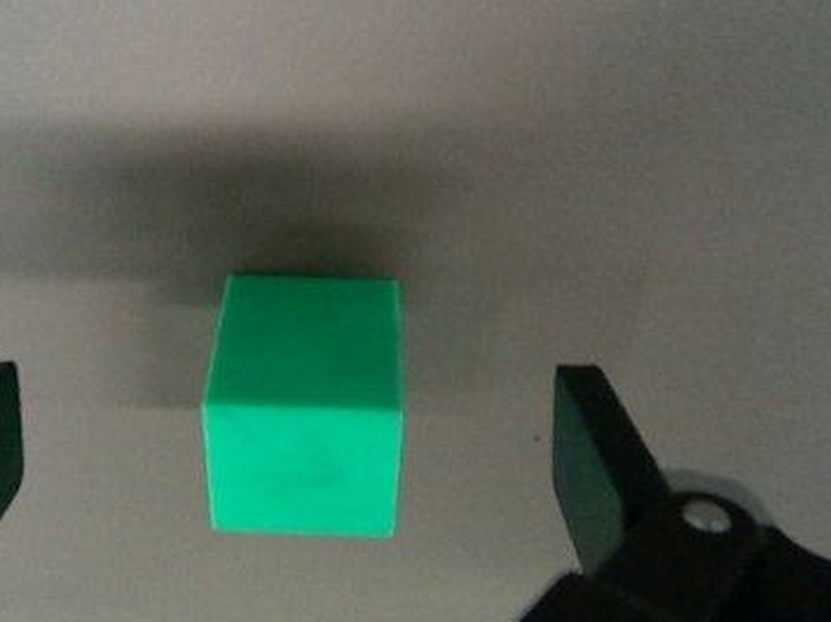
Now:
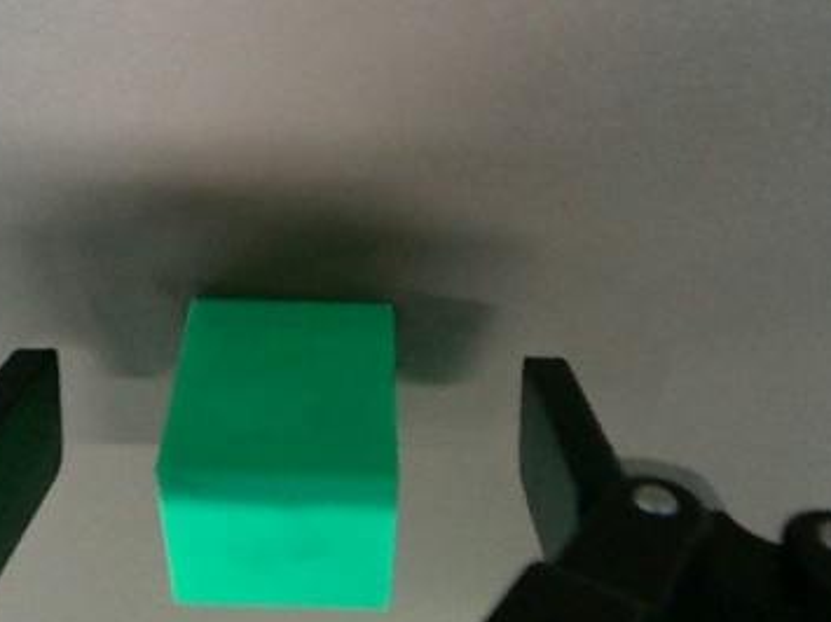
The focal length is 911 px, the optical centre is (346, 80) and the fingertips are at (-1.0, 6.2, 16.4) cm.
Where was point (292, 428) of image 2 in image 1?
[312, 368]
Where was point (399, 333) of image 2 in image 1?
[403, 292]
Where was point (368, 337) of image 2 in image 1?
[378, 306]
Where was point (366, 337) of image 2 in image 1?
[376, 306]
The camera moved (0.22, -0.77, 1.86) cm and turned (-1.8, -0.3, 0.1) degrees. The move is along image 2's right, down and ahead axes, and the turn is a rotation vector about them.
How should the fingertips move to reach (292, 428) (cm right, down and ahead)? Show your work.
Match in image 1: (312, 368)
Lens distortion: small
Without the rotation = (312, 368) rotated by (1.8, 0.3, -0.1) degrees = (318, 337)
Parallax in y = 337 - 428 = -91 px
Pixels from centre = 337 - 80 = 257 px
Depth = (focal length * move down - pixels from centre * move ahead) / parallax = (911 * (-0.77) - 257 * 1.86) / (-91) = (-701.47 - 478.02) / (-91) = -1179.49 / (-91) = 13.0 cm
Right of the camera = (x - centre x) * depth / focal length = (292 - 346) * 13.0 / 911 = -0.8 cm
Down from the camera = (y - centre y) * depth / focal length = (428 - 80) * 13.0 / 911 = 5.0 cm
From the fingertips = (right, down, depth) - fingertips = (-0.8, 5.0, 13.0) - (-1.0, 6.2, 16.4) = (0.2, -1.2, -3.4) cm
Between the fingers? maybe
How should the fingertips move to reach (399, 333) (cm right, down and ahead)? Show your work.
Match in image 1: (403, 292)
Lens distortion: small
Without the rotation = (403, 292) rotated by (1.8, 0.3, -0.1) degrees = (408, 262)
Parallax in y = 262 - 333 = -71 px
Pixels from centre = 262 - 80 = 182 px
Depth = (focal length * move down - pixels from centre * move ahead) / parallax = (911 * (-0.77) - 182 * 1.86) / (-71) = (-701.47 - 338.52) / (-71) = -1039.99 / (-71) = 14.6 cm
Right of the camera = (x - centre x) * depth / focal length = (399 - 346) * 14.6 / 911 = 0.8 cm
Down from the camera = (y - centre y) * depth / focal length = (333 - 80) * 14.6 / 911 = 4.1 cm
From the fingertips = (right, down, depth) - fingertips = (0.8, 4.1, 14.6) - (-1.0, 6.2, 16.4) = (1.8, -2.1, -1.8) cm
Between the fingers? no
